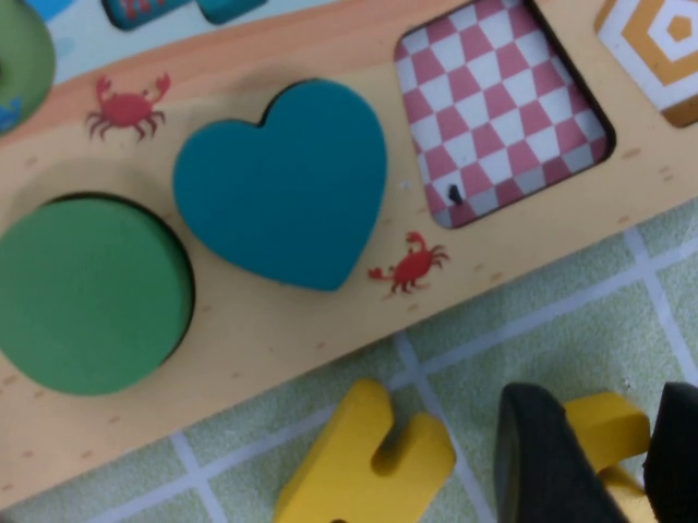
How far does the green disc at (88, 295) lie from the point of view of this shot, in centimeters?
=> 11.0
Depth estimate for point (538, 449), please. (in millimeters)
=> 90
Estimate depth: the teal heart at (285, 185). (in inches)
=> 4.3
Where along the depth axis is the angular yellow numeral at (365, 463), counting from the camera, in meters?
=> 0.116
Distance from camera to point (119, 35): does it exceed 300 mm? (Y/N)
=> N
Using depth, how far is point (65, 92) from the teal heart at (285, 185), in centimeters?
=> 4.1
